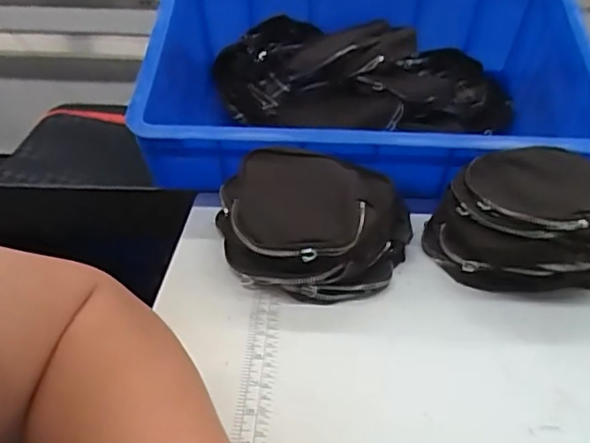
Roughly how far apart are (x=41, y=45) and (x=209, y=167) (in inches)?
25.27

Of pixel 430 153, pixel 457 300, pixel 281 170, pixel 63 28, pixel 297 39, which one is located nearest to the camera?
pixel 457 300

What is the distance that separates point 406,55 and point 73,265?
520 millimetres

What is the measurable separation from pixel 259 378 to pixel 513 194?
0.869ft

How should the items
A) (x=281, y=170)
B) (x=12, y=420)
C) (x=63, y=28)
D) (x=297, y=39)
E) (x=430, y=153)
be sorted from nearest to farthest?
(x=12, y=420) → (x=281, y=170) → (x=430, y=153) → (x=297, y=39) → (x=63, y=28)

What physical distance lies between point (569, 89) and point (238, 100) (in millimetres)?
476

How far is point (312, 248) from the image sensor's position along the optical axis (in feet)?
1.446

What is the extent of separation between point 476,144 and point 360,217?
175 mm

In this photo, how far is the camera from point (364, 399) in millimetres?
390

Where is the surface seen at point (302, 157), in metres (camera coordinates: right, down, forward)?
(0.007, -0.061, 0.537)

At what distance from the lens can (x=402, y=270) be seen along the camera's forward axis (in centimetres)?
49.5

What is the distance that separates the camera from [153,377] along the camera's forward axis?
0.964 feet

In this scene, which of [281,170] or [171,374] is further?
[281,170]

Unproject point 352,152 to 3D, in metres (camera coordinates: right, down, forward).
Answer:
(0.060, -0.071, 0.577)

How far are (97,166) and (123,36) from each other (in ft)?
0.946

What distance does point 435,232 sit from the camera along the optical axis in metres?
0.526

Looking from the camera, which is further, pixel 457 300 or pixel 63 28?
pixel 63 28

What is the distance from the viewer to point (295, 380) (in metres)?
0.393

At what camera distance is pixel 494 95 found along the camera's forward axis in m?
0.830

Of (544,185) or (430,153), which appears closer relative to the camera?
(544,185)

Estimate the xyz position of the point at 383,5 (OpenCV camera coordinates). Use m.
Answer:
(0.125, -0.304, 0.792)

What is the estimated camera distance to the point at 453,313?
438 mm

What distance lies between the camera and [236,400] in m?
0.366
